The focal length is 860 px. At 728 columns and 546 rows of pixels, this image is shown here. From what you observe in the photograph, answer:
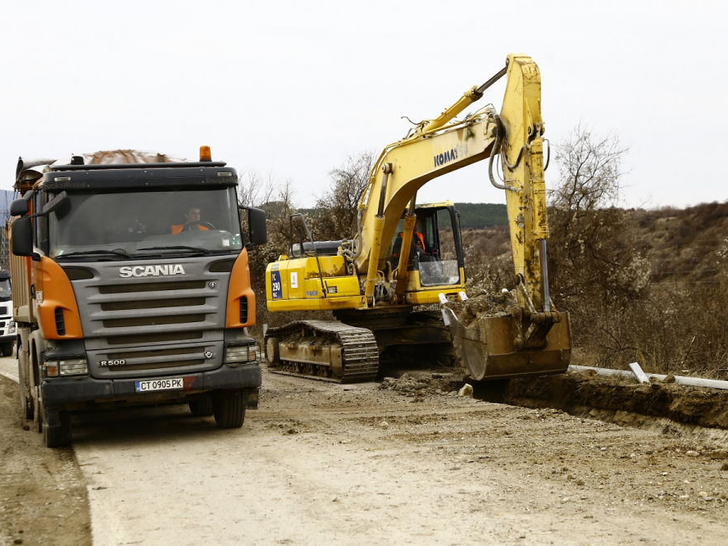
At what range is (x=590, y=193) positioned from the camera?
21084mm

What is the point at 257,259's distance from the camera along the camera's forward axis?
97.7ft

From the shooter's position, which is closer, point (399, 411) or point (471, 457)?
point (471, 457)

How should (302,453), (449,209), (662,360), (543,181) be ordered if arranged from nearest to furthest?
(302,453)
(543,181)
(662,360)
(449,209)

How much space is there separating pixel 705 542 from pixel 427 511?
5.86 feet

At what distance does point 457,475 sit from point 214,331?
10.6 ft

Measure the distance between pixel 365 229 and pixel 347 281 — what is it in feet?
3.33

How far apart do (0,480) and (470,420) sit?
5040mm

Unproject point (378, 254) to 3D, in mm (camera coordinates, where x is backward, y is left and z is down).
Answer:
(-14844, -247, -318)

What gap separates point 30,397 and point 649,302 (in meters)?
10.7

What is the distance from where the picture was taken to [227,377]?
9035 millimetres

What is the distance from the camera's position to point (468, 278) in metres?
21.7

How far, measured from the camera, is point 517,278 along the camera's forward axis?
1039 cm

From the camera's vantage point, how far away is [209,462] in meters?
8.00

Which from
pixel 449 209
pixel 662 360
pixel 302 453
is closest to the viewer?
pixel 302 453

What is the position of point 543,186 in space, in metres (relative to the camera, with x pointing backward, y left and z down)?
(-10.11, -2.11, -1.01)

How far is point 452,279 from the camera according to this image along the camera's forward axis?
1528 cm

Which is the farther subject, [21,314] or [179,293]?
[21,314]

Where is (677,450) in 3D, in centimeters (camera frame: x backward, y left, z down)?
(-771, -279, 158)

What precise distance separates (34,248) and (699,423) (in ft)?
24.2

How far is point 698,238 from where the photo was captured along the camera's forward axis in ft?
148

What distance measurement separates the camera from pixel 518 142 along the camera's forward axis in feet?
34.3

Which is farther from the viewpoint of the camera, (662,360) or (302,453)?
(662,360)
